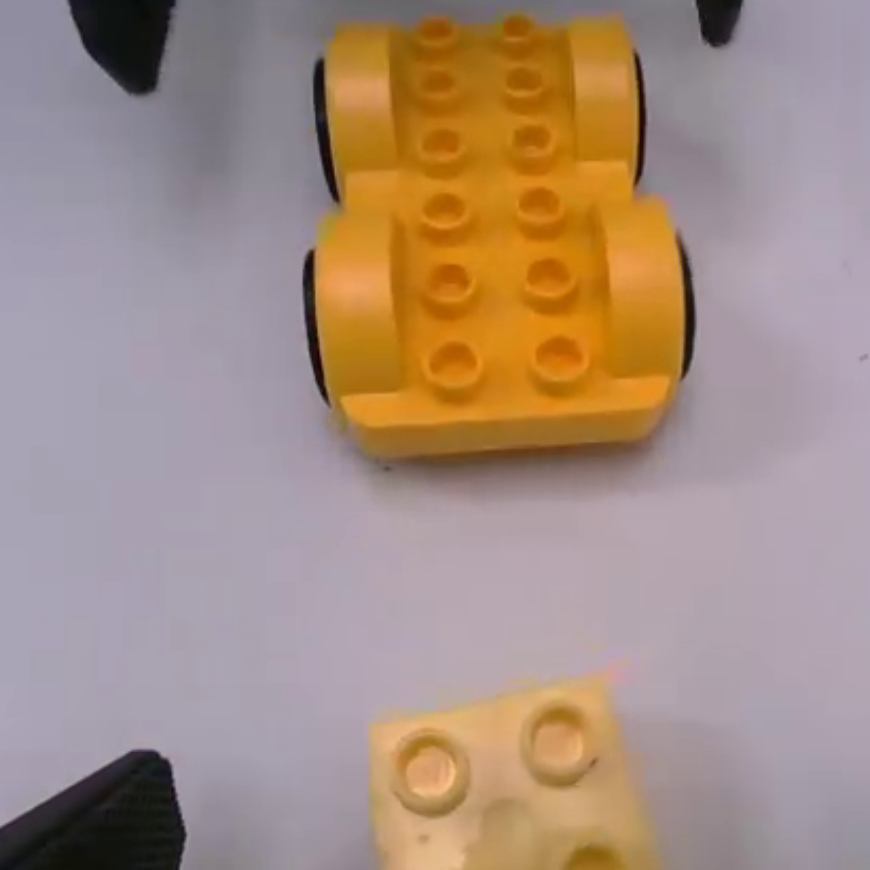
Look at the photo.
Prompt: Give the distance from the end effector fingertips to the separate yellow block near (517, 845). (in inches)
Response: 0.3 inches

